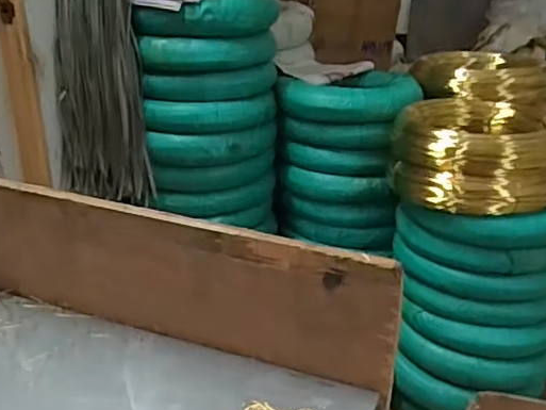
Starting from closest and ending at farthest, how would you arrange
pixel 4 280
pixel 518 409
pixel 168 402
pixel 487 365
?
pixel 168 402, pixel 4 280, pixel 518 409, pixel 487 365

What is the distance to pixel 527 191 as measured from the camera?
154.3 centimetres

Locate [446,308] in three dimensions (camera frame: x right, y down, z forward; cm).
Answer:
(44.6, 26.5, 162.5)

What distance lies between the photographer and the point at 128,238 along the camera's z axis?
66.4 centimetres

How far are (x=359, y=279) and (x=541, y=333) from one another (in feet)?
3.94

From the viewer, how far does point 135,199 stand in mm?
1728

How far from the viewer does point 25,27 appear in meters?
1.56

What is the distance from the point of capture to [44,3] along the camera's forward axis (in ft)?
5.25

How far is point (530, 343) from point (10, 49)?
4.809ft

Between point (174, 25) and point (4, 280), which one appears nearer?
point (4, 280)

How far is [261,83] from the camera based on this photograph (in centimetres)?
178.4

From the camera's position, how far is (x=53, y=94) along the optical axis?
5.461 feet

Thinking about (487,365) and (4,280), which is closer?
(4,280)

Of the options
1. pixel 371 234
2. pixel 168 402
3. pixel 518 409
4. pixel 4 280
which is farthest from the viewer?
pixel 371 234

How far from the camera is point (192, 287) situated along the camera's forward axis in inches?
26.47

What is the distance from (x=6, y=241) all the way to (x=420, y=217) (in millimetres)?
1120

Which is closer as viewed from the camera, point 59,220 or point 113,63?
point 59,220

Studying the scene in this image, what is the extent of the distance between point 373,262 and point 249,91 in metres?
1.23

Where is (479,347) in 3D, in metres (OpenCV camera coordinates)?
(0.524, 0.361, 1.597)

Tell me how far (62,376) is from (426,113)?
1.30 meters

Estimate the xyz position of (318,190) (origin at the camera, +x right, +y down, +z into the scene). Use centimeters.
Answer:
(13.5, -4.3, 186.8)

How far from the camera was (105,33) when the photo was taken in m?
1.62

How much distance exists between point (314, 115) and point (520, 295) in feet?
2.37
